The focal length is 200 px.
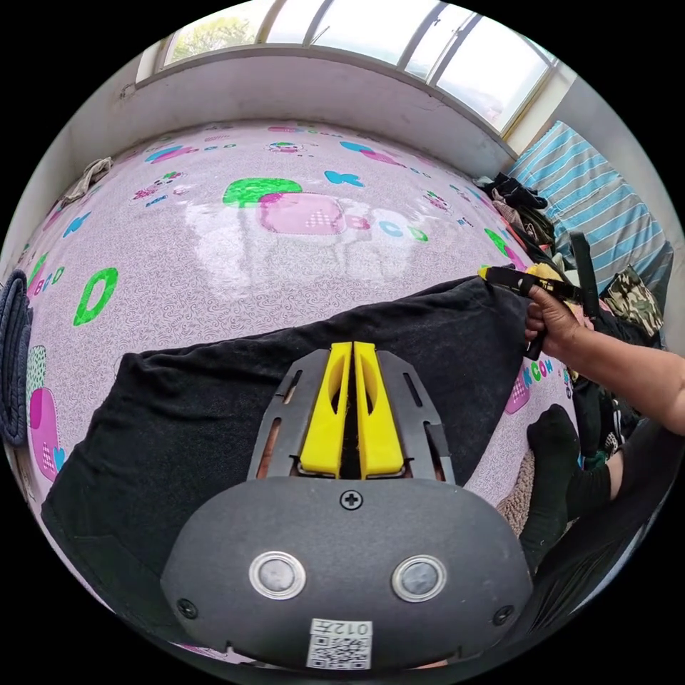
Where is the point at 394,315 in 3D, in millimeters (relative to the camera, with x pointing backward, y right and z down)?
(-207, 53, -34)

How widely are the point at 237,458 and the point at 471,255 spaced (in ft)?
1.668

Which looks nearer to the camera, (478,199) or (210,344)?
(210,344)

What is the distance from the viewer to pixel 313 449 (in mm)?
66

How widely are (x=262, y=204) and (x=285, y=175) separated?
132 millimetres

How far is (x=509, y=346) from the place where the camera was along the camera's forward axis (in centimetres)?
25.0

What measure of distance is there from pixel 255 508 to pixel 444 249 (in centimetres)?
42.1

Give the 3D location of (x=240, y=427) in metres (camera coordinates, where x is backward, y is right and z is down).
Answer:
(-0.134, -0.079, 0.060)

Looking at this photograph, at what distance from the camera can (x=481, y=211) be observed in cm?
59.0

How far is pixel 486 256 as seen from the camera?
0.388 metres

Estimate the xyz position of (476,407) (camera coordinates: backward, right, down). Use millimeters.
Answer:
(-193, 149, 68)

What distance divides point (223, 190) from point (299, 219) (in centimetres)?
16.3

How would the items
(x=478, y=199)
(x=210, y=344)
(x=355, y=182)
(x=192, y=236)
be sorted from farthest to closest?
1. (x=478, y=199)
2. (x=355, y=182)
3. (x=192, y=236)
4. (x=210, y=344)

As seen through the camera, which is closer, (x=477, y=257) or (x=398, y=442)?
(x=398, y=442)

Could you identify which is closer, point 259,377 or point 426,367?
point 259,377

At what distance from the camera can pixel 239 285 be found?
0.183 m

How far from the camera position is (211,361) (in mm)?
139

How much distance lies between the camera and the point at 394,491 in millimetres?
48

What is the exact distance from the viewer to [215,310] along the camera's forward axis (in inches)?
6.57

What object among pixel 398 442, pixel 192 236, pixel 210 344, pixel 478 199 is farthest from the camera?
pixel 478 199

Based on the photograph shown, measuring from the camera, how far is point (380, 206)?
324 mm

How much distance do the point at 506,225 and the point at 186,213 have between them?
1.173 m

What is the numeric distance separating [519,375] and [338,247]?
350 mm
